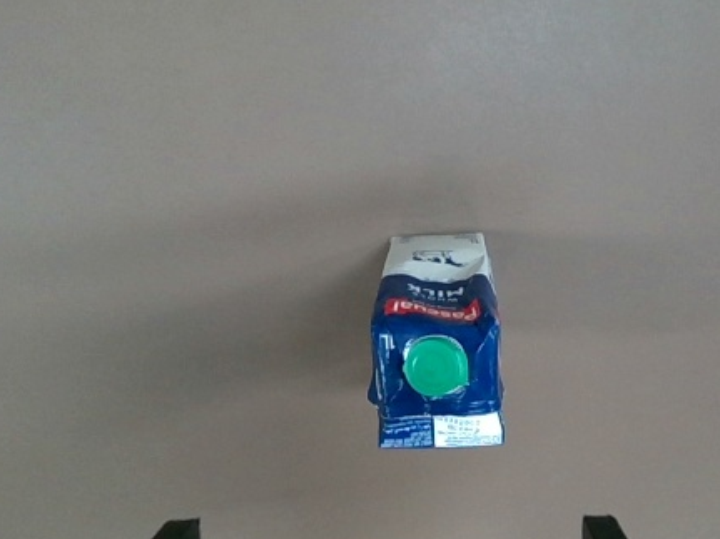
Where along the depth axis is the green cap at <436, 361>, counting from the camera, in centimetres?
33.7 centimetres
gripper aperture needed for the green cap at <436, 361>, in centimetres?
3.3 centimetres
